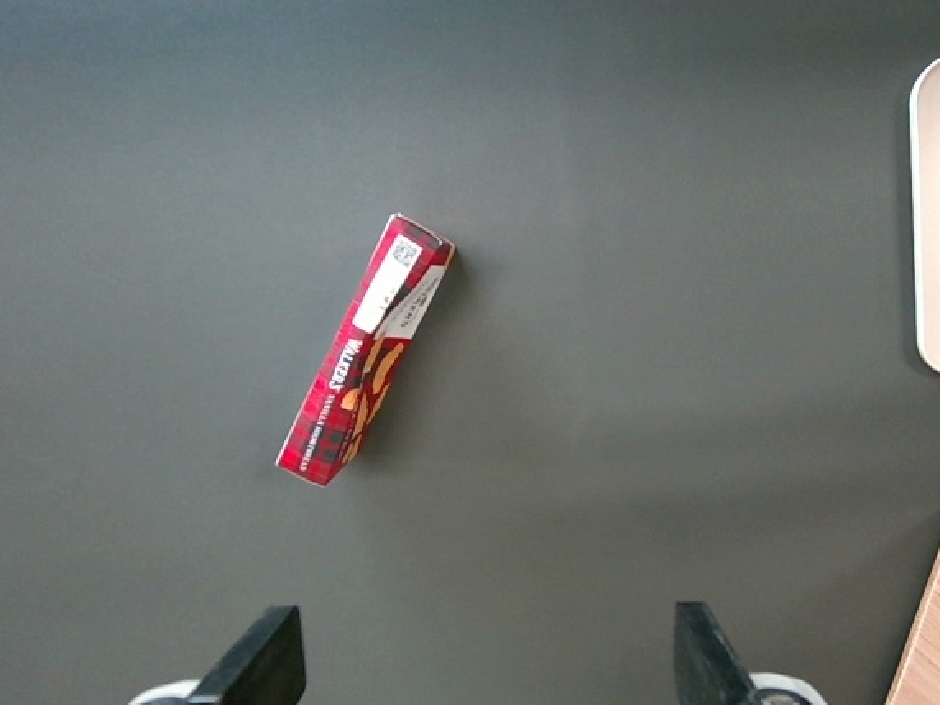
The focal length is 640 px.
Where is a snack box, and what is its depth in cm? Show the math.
Location: (364, 367)
Endpoints: (304, 478), (425, 229)
Span in pixels = sqrt((425 - 304)^2 + (478 - 229)^2) = 277 px
Actual span ≈ 21.1 cm
Depth = focal length * actual span / span in pixels = 640 * 21.1 / 277 = 48.8 cm
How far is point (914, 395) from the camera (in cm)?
57.3
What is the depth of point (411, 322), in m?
0.515
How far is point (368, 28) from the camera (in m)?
0.522
